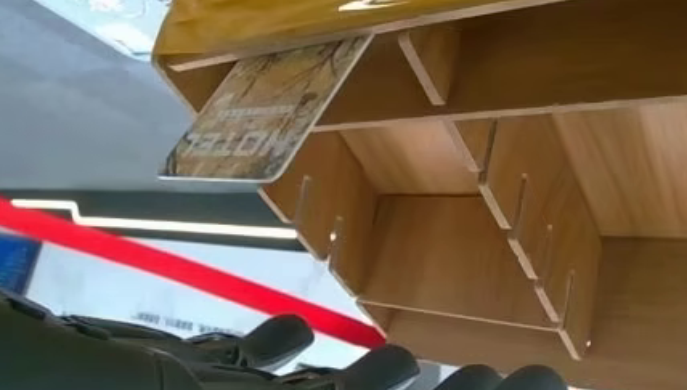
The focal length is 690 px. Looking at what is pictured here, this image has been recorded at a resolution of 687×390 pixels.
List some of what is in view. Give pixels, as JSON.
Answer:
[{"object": "printed room key card", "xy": [257, 109]}]

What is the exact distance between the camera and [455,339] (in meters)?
0.295

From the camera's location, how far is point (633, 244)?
0.262 meters

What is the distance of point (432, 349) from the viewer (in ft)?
0.985

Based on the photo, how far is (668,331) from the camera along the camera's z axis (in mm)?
242
